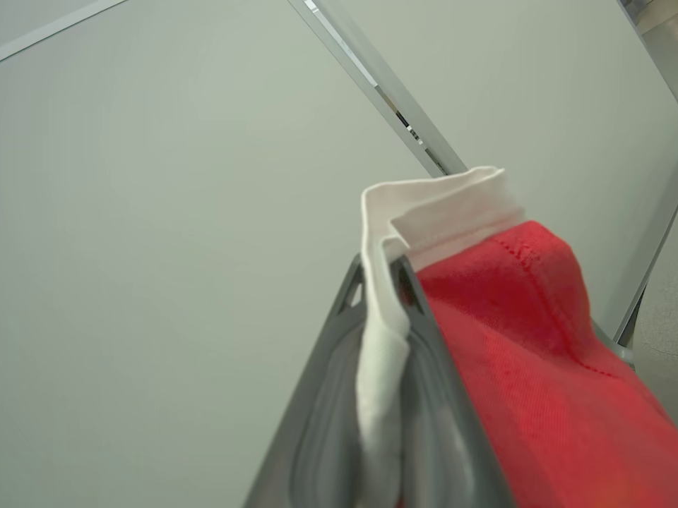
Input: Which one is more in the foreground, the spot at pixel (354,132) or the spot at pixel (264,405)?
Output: spot at pixel (264,405)
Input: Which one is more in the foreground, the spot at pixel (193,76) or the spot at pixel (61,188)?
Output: spot at pixel (61,188)
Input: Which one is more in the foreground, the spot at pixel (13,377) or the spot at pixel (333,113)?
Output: spot at pixel (13,377)
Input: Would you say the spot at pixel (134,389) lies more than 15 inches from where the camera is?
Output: Yes
